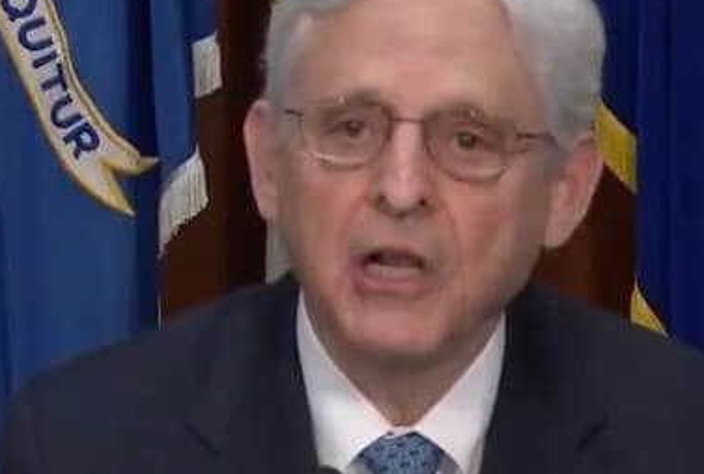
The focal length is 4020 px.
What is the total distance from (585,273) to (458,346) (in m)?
4.12

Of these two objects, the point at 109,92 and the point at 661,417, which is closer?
the point at 661,417

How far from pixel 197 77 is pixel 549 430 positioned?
3044 millimetres

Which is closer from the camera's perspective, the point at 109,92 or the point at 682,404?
the point at 682,404

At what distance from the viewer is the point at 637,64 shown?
6.43 m

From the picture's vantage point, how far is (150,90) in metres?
6.49

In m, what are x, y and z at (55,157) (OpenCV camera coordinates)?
(-0.47, -0.13, 6.38)

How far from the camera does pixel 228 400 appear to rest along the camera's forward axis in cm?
341

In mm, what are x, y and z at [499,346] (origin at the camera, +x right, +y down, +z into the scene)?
(131, 97, 3559)

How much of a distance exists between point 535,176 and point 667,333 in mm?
3289

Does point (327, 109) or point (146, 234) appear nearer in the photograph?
point (327, 109)

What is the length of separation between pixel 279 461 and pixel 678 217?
10.5 ft

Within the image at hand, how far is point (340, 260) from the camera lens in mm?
3238

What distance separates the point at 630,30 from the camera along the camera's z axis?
6.49 m

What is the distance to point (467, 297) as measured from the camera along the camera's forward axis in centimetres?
327

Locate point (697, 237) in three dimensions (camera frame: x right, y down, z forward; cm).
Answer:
(56, 0, 647)

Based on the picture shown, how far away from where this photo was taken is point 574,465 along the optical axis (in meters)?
3.40

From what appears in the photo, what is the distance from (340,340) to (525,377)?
274 mm

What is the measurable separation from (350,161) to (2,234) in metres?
3.28

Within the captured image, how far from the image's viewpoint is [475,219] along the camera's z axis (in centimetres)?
324

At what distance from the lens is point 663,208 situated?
6486mm
